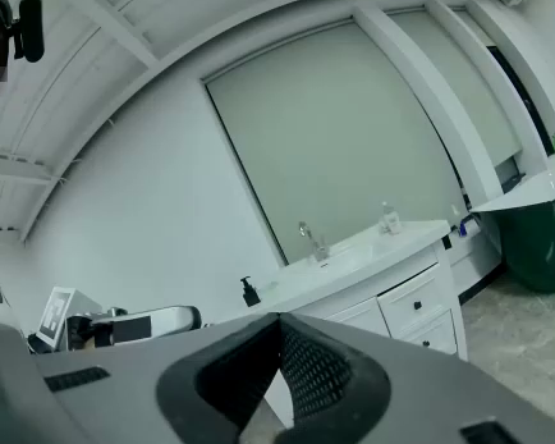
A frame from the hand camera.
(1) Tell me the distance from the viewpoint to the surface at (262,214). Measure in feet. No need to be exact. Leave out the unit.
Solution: 5
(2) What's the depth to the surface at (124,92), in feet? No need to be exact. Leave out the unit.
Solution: 4
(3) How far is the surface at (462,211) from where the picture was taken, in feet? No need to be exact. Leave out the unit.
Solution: 4
